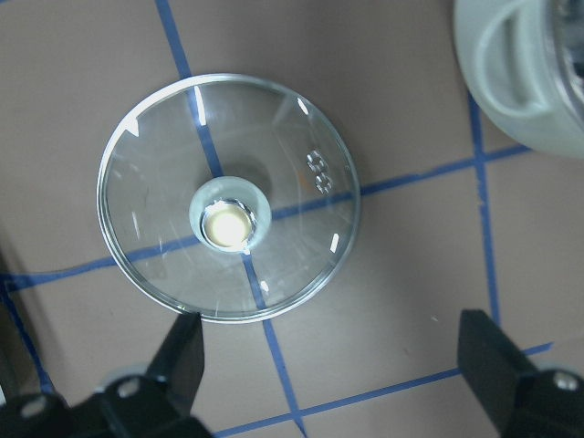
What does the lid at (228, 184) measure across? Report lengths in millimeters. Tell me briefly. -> Best guess: 240 millimetres.
